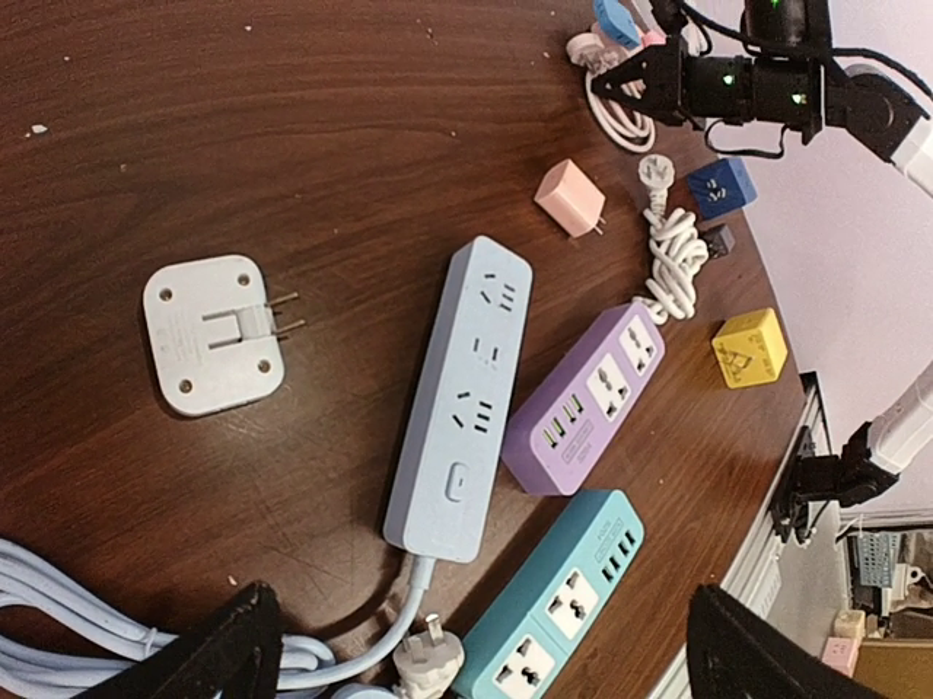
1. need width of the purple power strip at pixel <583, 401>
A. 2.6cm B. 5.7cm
B.
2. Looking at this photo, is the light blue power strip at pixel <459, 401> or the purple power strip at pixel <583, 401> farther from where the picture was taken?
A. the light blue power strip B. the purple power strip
B.
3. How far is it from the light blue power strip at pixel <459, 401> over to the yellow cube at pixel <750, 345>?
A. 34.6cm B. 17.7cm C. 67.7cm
A.
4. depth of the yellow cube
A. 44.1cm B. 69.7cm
A.
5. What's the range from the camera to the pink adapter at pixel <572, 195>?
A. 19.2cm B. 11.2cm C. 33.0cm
C.
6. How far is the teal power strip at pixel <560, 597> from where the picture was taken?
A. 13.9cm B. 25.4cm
B.
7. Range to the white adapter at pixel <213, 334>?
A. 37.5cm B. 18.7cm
B.
